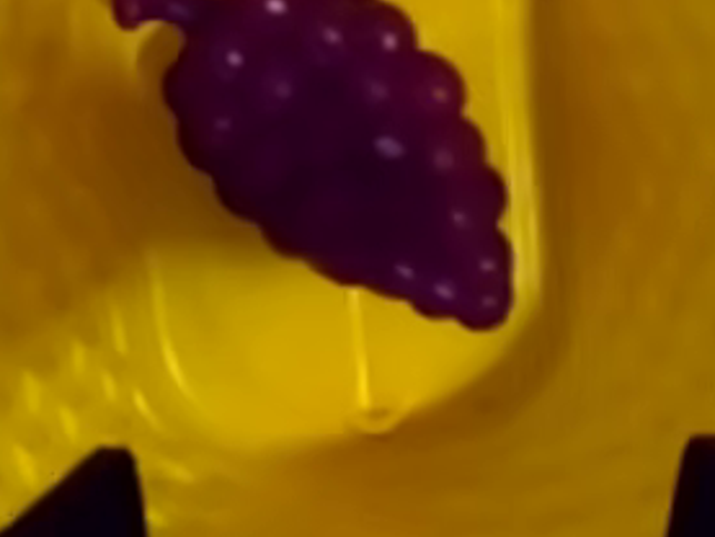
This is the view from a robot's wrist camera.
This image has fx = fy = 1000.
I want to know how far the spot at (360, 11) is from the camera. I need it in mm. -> 246 mm, roughly.
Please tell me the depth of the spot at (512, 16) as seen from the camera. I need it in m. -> Close to 0.285 m.
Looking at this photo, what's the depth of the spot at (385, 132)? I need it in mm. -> That's 251 mm.
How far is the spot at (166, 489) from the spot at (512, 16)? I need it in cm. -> Roughly 17.3 cm in a straight line.
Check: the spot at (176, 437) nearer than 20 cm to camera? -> no
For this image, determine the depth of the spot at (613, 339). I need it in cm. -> 27.6 cm, roughly.
